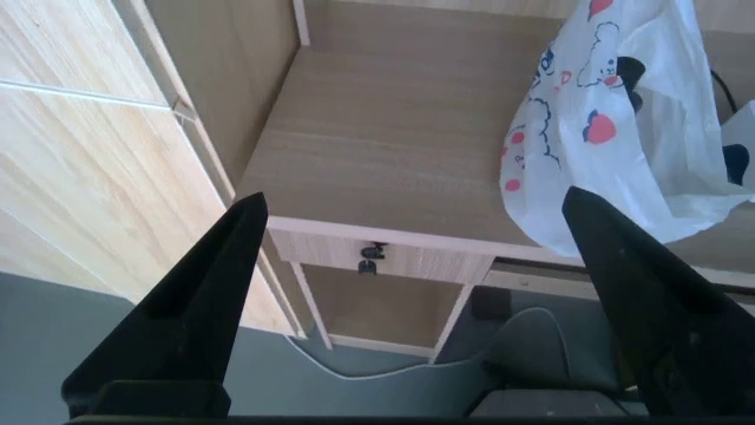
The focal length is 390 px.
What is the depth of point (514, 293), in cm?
115.3
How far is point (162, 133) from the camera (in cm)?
42.4
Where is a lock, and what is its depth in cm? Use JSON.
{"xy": [372, 253], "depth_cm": 48.1}
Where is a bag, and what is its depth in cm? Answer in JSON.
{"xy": [614, 118], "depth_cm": 34.1}
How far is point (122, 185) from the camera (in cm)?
53.3
